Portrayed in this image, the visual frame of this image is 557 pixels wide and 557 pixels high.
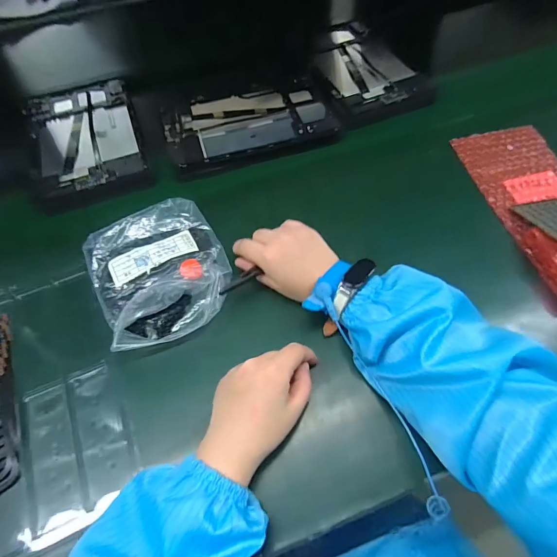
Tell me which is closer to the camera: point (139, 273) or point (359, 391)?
point (359, 391)

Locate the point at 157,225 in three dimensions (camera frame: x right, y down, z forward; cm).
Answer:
(-14.7, -6.5, 46.3)

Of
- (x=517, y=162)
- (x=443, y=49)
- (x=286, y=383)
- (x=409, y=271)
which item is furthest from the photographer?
(x=443, y=49)

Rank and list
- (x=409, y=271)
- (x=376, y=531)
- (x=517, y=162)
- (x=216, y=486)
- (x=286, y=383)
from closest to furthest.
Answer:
(x=216, y=486)
(x=286, y=383)
(x=409, y=271)
(x=376, y=531)
(x=517, y=162)

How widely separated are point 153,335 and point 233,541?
204 millimetres

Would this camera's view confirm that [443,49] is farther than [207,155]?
Yes

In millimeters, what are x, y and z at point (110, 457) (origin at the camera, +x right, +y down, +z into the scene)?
(-147, 157, 334)

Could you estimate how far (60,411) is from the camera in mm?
353

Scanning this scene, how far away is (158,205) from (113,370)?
0.673 ft

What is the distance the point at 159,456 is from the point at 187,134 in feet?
1.365

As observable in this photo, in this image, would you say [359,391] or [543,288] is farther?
[543,288]

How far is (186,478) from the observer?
278 millimetres

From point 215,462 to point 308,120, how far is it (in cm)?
45.7

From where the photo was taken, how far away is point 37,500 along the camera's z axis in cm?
32.0

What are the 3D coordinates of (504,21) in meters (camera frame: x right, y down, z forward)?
(0.748, -0.853, 1.262)

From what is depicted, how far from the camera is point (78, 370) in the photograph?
0.373 m

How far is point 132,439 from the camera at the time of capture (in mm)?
342

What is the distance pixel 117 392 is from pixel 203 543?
0.165 meters

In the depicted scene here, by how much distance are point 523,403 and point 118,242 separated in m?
0.425

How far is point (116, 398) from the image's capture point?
0.359 meters

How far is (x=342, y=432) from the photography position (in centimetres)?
34.2

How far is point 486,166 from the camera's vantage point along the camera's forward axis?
501mm

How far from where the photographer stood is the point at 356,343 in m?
0.356
